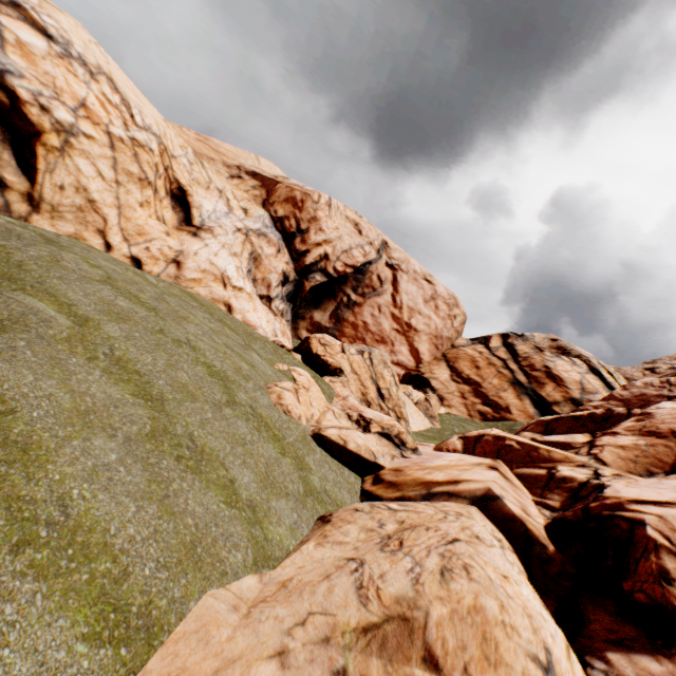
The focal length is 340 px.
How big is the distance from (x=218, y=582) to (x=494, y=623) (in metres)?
4.45

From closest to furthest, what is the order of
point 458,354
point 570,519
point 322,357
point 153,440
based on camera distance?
point 153,440 → point 570,519 → point 322,357 → point 458,354

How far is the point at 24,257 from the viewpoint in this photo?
35.1 feet

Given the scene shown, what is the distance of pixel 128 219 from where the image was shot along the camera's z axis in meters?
19.2

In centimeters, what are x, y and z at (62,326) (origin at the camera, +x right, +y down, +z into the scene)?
(-701, -28, 861)

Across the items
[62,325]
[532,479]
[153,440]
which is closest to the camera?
[153,440]

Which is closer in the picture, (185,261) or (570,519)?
(570,519)

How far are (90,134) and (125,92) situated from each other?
166 inches

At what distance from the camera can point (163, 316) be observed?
1244 cm

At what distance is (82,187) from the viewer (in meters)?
16.7

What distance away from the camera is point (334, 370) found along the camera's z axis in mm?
21250

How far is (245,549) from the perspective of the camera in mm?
6730

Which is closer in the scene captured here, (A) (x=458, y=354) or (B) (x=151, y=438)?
(B) (x=151, y=438)

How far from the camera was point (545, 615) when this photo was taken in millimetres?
5777

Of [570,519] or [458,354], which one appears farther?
[458,354]

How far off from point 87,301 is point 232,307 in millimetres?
13462

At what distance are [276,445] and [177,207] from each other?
2018 cm

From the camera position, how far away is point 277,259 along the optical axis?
97.3 feet

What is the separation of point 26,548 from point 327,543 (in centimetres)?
527

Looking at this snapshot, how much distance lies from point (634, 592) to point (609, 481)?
5.65m

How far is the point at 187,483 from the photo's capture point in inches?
277

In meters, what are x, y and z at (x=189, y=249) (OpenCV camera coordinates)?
(-9.84, -5.85, 22.41)

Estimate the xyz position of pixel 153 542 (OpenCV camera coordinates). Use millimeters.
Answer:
(-3101, 3439, 5688)
